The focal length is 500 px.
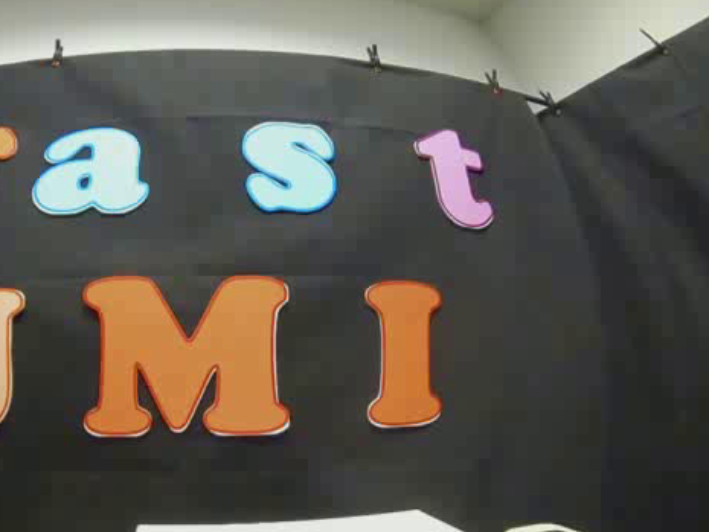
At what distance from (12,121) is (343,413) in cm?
101.9

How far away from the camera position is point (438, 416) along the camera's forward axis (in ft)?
3.158

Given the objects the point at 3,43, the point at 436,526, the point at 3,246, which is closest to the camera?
the point at 436,526

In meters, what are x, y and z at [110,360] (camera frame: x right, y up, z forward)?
(-0.420, -0.182, 0.752)

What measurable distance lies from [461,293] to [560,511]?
635mm

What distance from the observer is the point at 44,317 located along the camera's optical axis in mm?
739

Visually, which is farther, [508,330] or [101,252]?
[508,330]

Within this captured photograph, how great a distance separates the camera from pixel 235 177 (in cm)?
98.0

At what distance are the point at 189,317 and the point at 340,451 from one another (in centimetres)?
40.3

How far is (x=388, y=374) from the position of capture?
944mm

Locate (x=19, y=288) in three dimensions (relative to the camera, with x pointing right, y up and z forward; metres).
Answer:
(-0.606, -0.025, 0.743)

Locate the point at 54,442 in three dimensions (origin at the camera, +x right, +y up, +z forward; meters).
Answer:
(-0.514, -0.347, 0.677)

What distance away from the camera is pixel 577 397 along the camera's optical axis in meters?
1.095

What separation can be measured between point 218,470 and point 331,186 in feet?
2.251

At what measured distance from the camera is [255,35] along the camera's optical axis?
1.189 m

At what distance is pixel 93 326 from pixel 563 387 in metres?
1.055

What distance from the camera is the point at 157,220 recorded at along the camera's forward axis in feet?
2.916

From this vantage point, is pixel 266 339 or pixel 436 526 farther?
pixel 266 339

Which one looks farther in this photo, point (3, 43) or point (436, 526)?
point (3, 43)

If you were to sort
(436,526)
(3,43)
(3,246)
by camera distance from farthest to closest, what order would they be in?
(3,43) > (3,246) > (436,526)

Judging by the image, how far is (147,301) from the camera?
0.811 meters

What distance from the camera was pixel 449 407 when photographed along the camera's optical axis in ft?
3.205

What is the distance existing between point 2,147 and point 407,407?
3.499 feet
